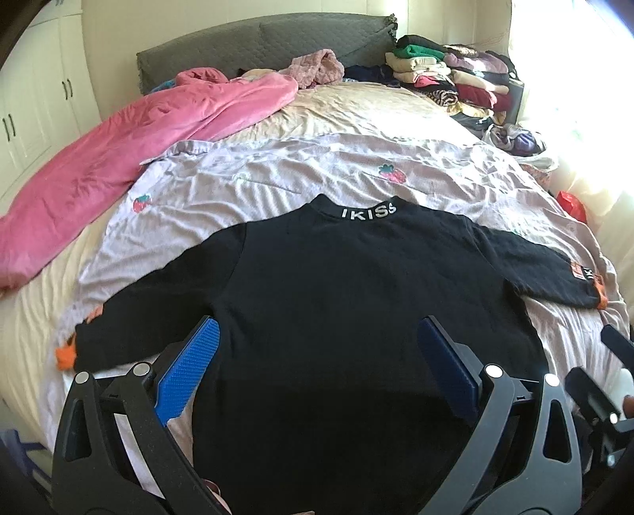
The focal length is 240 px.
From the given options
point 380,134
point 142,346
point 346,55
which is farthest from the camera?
point 346,55

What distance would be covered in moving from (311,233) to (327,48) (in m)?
1.826

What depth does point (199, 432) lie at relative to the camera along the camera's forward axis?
0.541 feet

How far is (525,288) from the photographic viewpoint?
0.247 metres

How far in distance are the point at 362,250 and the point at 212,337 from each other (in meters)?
0.250

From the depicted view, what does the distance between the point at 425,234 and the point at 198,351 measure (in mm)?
339

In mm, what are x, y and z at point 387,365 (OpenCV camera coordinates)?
(70, 112, 217)

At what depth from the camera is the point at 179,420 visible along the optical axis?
0.581 ft

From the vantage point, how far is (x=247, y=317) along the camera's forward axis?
25.6 cm

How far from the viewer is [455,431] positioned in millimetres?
164

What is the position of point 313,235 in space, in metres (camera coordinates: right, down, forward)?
(-0.004, -0.025, 0.345)

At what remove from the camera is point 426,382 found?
7.75 inches

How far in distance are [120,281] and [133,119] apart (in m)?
0.854

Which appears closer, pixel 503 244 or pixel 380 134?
pixel 503 244

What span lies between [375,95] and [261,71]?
2.963 ft

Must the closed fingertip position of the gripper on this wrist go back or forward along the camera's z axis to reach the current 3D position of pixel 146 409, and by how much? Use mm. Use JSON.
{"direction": "back", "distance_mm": 84}

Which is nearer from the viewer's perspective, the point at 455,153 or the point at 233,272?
the point at 233,272

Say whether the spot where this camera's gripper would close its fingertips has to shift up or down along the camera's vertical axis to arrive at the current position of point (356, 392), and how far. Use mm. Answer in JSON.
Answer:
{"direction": "down", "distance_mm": 95}

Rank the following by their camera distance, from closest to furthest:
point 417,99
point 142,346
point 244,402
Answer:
point 244,402 → point 142,346 → point 417,99

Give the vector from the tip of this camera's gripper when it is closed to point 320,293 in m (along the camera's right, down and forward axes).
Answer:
(0.005, 0.012, 0.150)

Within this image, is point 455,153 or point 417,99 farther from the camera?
point 417,99

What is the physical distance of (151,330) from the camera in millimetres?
247

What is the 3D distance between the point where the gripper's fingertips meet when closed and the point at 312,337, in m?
0.126

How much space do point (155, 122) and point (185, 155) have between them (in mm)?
215

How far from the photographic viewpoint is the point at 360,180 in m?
0.449

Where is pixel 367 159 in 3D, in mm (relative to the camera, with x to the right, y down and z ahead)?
(110, -202, 494)

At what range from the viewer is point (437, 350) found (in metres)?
0.086
